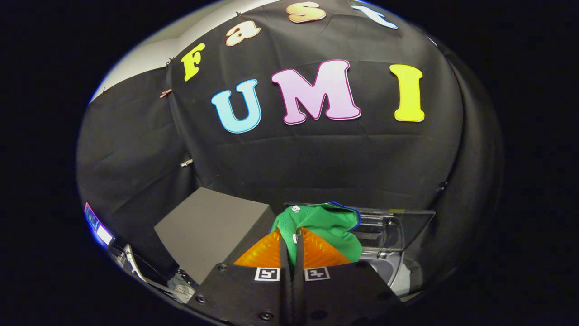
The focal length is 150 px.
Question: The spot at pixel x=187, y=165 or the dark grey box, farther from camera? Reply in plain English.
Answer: My answer is the spot at pixel x=187, y=165.

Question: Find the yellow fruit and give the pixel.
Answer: No yellow fruit in view, so I can't say.

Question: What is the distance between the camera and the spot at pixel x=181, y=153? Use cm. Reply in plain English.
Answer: About 92.0 centimeters from the camera.

